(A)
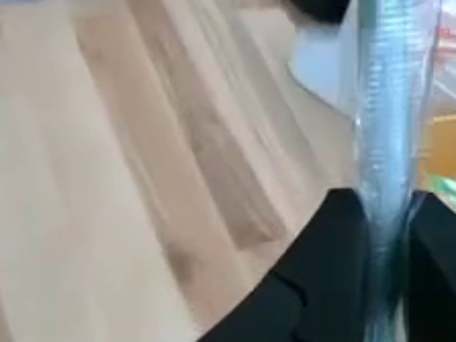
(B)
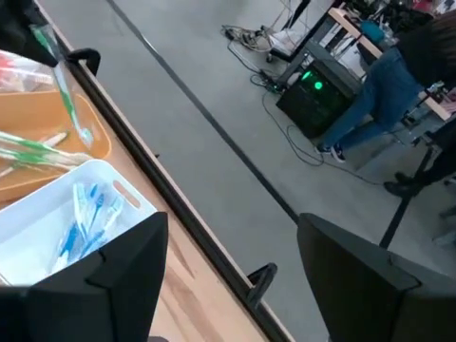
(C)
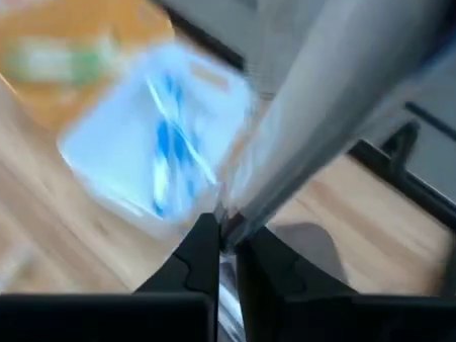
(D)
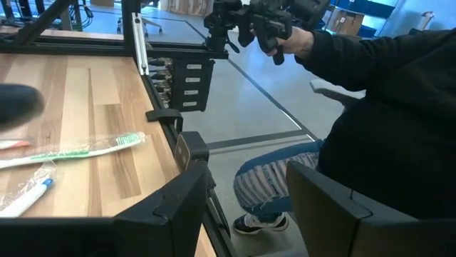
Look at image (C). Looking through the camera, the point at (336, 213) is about 42.5 cm away.
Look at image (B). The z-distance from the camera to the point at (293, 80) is 319.4 cm.
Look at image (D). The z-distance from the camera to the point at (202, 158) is 28.3 cm.
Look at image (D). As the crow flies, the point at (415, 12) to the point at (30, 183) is 559.9 cm.
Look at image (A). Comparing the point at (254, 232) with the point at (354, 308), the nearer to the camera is the point at (354, 308).
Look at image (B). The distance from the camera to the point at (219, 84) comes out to 273.0 cm.
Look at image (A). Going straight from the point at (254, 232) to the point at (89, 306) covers 10.9 cm.
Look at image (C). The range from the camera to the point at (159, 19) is 41.5 cm.
